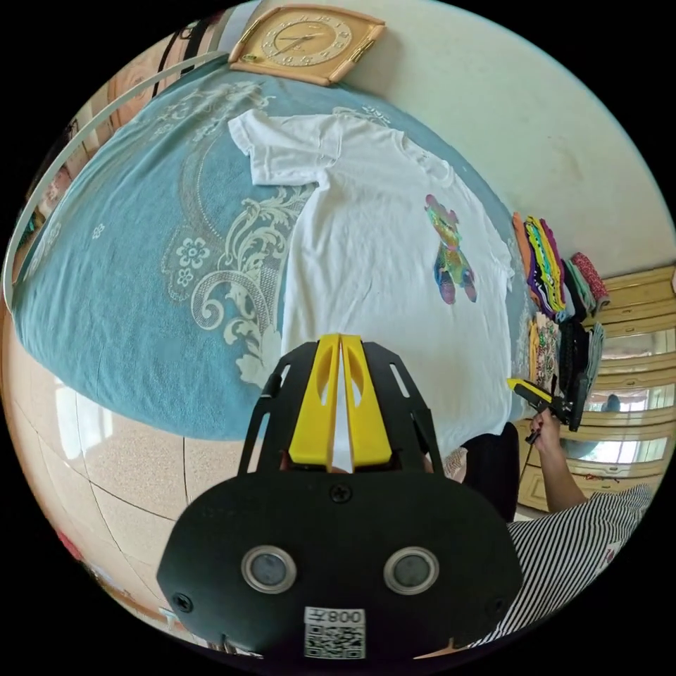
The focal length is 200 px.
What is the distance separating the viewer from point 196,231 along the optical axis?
181mm

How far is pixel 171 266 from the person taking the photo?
168 millimetres

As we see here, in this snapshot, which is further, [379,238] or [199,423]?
[379,238]

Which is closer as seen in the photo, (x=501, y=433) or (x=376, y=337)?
(x=376, y=337)

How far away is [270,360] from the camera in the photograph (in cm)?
21.2

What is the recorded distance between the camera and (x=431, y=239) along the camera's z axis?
349 millimetres

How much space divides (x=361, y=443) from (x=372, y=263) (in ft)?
0.888

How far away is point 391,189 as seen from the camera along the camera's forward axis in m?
0.316

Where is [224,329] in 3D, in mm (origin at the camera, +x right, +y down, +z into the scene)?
(-126, -17, 194)

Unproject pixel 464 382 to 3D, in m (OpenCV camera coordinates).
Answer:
(0.255, 0.077, 0.362)

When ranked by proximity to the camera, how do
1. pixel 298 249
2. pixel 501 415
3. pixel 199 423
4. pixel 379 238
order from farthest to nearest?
pixel 501 415, pixel 379 238, pixel 298 249, pixel 199 423

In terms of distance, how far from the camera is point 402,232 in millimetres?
316

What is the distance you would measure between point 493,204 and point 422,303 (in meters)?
0.810

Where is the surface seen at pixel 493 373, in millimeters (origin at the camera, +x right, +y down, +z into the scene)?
(395, 74, 421)

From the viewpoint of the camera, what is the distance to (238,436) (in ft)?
0.633

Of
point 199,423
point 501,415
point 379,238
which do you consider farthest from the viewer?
point 501,415

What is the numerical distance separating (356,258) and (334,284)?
2.32 inches

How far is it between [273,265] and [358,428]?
0.707 feet

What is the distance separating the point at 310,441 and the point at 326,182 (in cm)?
32.2

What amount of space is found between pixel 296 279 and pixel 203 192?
19.1 cm

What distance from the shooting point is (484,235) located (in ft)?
1.558

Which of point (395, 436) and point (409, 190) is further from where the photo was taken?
point (409, 190)

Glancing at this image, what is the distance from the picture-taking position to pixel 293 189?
0.237m
